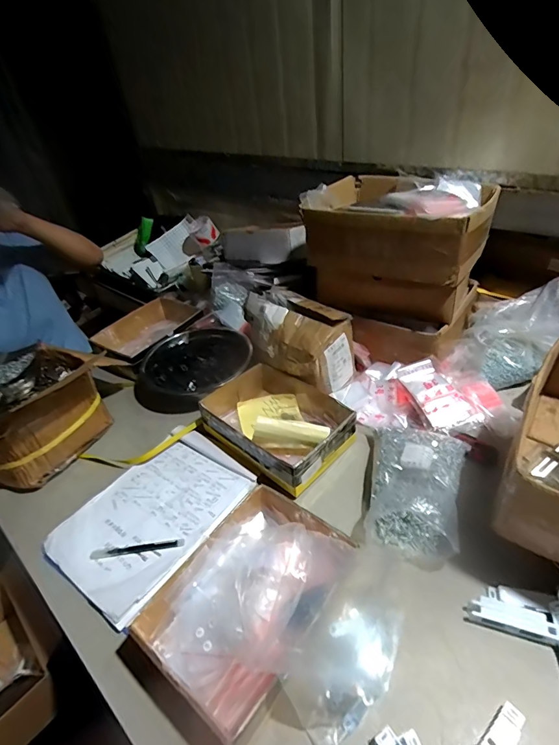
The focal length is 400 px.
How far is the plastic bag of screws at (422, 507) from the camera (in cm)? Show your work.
Edge pixels: (416, 429), (416, 565)
True size ≈ 21.3 cm
Apparent size = 565 - 429 = 136 px
Distance from the camera = focal length × true size / apparent size = 400 × 21.3 / 136 = 62.6 cm
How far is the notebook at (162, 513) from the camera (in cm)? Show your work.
Edge pixels: (211, 443), (78, 590)
True size ≈ 33.4 cm
Apparent size = √((211 - 78)² + (590 - 443)²) = 198 px
Distance from the camera = focal length × true size / apparent size = 400 × 33.4 / 198 = 67.5 cm
